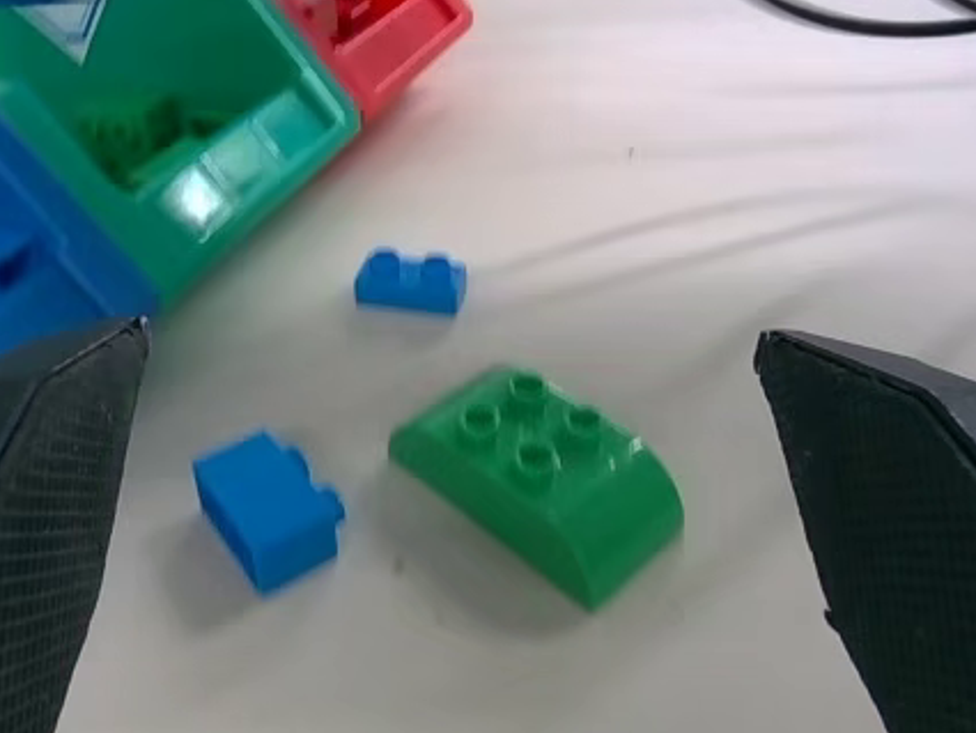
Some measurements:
Operator: Along its longest axis, how long is the loose blocks at (540, 479), in inches? Don't use digits.
Robot: Two inches
Operator: 2 inches wide hole, the loose blocks at (540, 479) pass or not
Write 1 for yes and 0 for no.
Robot: 1
